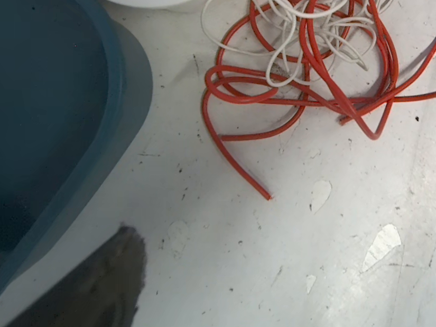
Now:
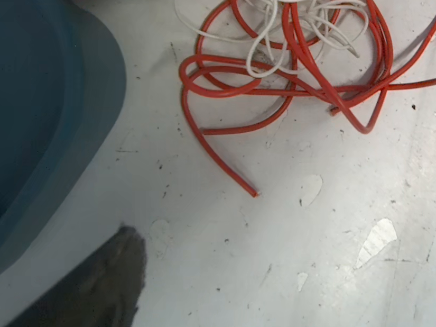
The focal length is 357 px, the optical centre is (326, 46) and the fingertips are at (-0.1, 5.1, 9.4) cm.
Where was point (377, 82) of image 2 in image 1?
[383, 94]
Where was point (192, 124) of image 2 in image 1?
[211, 130]
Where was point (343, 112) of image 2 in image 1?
[354, 120]
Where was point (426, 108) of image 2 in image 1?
[428, 120]
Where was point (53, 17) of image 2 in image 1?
[99, 25]
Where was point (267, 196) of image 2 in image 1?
[279, 199]
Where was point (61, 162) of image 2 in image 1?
[101, 158]
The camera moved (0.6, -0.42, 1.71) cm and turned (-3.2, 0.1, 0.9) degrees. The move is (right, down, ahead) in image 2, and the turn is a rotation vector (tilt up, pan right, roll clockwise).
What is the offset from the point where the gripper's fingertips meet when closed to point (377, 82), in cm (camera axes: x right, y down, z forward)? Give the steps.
In image 1: (383, 94)
Lens distortion: small
Without the rotation = (383, 94) rotated by (3.2, -0.1, -0.9) degrees = (383, 73)
Shift in y = 73 - 82 = -9 px, too small to triangulate
Depth: about 19.4 cm
Right of the camera = (x - centre x) * depth / focal length = (377 - 326) * 19.4 / 357 = 2.8 cm
Down from the camera = (y - centre y) * depth / focal length = (82 - 46) * 19.4 / 357 = 2.0 cm
From the fingertips = (right, down, depth) - fingertips = (2.8, 2.0, 19.4) - (-0.1, 5.1, 9.4) = (2.9, -3.1, 10.0) cm
Is that point where the fingertips would close? no
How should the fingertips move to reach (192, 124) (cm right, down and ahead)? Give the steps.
In image 1: (211, 130)
Lens distortion: small
Without the rotation = (211, 130) rotated by (3.2, -0.1, -0.9) degrees = (213, 111)
Shift in x = 213 - 192 = 21 px
Pixels from centre = 213 - 326 = -113 px
Depth = (focal length * move right - pixels from centre * move ahead) / shift = (357 * 0.6 - (-113) * 1.71) / 21 = (214.2 - (-193.23)) / 21 = 407.43 / 21 = 19.4 cm
Right of the camera: about -7.3 cm
Down from the camera: about 3.9 cm
From the fingertips = (right, down, depth) - fingertips = (-7.3, 3.9, 19.4) - (-0.1, 5.1, 9.4) = (-7.2, -1.2, 10.0) cm
Is that point where the fingertips would close? no
